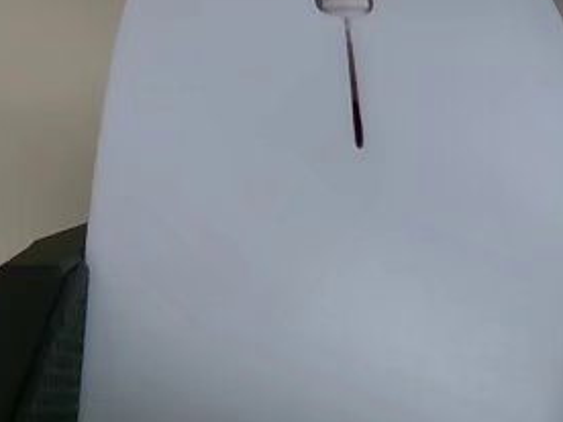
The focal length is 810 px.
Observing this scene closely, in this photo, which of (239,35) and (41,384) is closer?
(41,384)

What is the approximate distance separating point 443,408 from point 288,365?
0.55 inches

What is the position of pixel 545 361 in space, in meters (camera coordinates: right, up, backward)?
(0.024, -0.014, -0.074)

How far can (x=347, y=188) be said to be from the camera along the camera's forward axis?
0.265 ft

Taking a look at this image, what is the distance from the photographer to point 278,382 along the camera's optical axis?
0.235 ft

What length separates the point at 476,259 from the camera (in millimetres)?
78

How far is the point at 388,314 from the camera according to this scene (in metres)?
0.07

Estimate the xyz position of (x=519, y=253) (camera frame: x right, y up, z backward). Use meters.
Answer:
(0.023, -0.004, -0.079)

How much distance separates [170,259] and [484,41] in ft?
0.15

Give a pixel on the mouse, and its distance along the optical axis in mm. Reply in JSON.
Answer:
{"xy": [355, 284], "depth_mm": 76}

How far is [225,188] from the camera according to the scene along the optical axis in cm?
8.0

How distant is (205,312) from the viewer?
0.243 ft

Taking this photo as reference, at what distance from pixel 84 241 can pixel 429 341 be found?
0.04 metres

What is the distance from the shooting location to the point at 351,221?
0.08 meters

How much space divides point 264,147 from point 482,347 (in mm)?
29

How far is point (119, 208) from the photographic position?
80 mm
